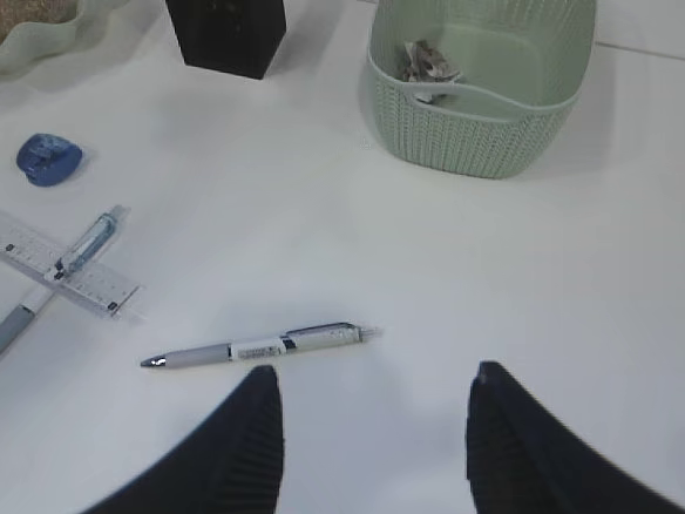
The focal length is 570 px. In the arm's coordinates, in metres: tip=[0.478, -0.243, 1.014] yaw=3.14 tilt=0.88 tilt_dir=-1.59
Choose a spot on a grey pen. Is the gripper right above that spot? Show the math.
Grey pen: at (259, 347)
Spot straight below the gripper: (358, 483)
Gap right in the picture ≈ -0.063 m
Gap up in the picture ≈ 0.081 m
Picture right, in the arm's axes = (cos(yaw), sin(yaw)) = (cos(3.14), sin(3.14)) = (-1.000, 0.002)
Picture up, in the arm's axes = (-sin(yaw), cos(yaw)) = (-0.002, -1.000)
Move = gap right * picture right + gap up * picture up = -0.063 * (-1.000, 0.002) + 0.081 * (-0.002, -1.000) = (0.063, -0.081) m
Goal = tip + move = (0.478, -0.243) + (0.063, -0.081) = (0.541, -0.324) m
Length of the move = sqrt(0.063^2 + (-0.081)^2) = 0.103 m
Lined up (within 0.02 m)? 0.103 >= 0.02, so no
